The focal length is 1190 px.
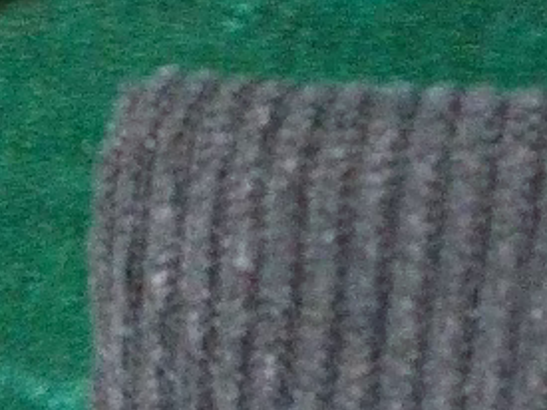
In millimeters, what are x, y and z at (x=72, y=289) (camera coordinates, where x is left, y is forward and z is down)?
(61, 370, 26)

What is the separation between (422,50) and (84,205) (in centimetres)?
11.2

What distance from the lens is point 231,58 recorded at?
13.71 inches

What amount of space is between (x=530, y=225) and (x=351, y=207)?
14mm

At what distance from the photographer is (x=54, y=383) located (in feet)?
1.228

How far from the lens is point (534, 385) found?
0.090m

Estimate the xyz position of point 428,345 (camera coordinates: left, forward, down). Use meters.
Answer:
(-0.012, 0.091, 0.011)

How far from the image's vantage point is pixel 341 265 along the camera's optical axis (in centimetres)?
9.1

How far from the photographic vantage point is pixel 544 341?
0.294 ft

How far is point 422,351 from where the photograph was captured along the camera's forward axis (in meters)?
0.091

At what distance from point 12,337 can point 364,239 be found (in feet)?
0.988

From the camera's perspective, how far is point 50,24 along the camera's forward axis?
362mm

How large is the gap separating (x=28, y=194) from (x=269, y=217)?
288mm

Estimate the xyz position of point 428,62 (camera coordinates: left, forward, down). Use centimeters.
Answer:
(-4.3, 33.4, -4.0)

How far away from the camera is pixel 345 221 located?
3.58 inches

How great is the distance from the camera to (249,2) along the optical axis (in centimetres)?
34.5

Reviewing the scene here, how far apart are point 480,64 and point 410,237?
0.248 metres

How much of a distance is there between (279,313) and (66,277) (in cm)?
28.6
